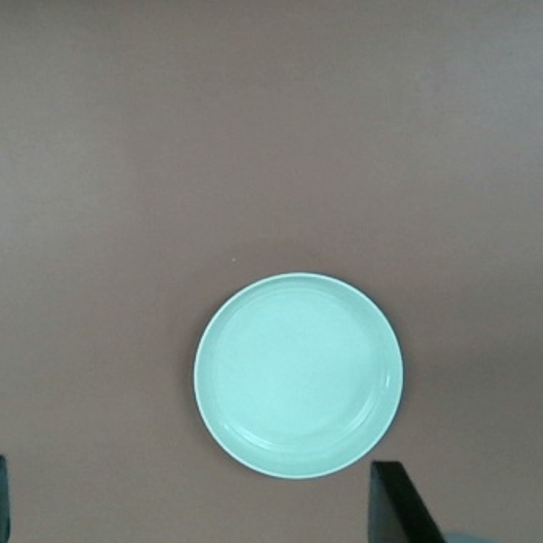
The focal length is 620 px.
Prompt: For the next grasp on the blue plate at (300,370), shift left or shift right?
Response: Right

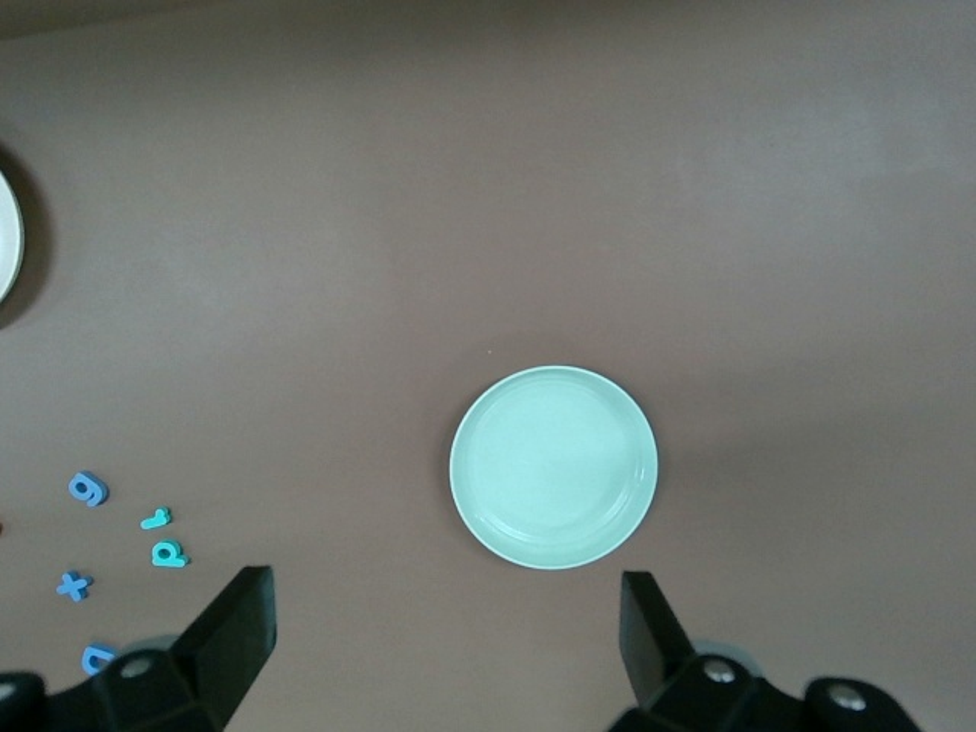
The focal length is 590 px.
Prompt: For the next grasp on the green plate at (554,450), shift left or shift right?
Response: Right

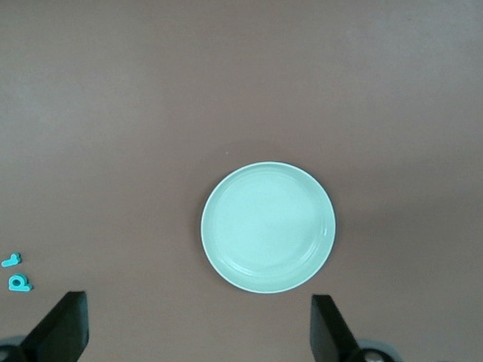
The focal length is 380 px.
Prompt: For the next grasp on the green plate at (268,220), shift left or shift right?
Response: Right

